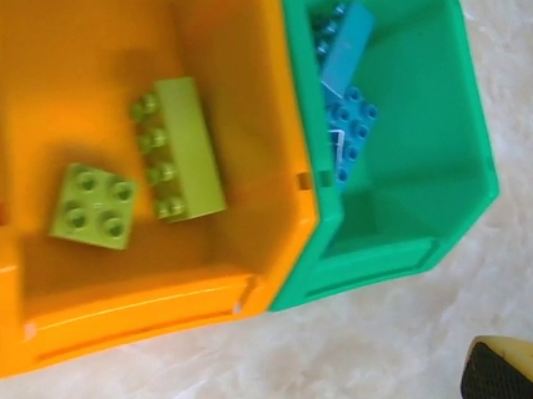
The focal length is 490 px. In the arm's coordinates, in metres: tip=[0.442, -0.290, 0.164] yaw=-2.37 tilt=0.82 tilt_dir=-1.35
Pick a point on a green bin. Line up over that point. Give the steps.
Green bin: at (431, 87)
Where the gripper would land: (81, 322)
Gap right in the picture ~ 0.179 m
Gap up in the picture ~ 0.122 m
Picture right, in the arm's axes = (cos(yaw), sin(yaw)) = (cos(-2.37), sin(-2.37)) = (-0.717, -0.697)
Picture up, in the arm's axes = (-sin(yaw), cos(yaw)) = (0.697, -0.717)
Move = gap right * picture right + gap up * picture up = 0.179 * (-0.717, -0.697) + 0.122 * (0.697, -0.717) = (-0.043, -0.212) m
New position = tip + move = (0.442, -0.290) + (-0.043, -0.212) = (0.399, -0.502) m
Distance to move = sqrt((-0.043)**2 + (-0.212)**2) = 0.216 m
Lined up before moving (within 0.02 m)? 0.216 >= 0.02, so no
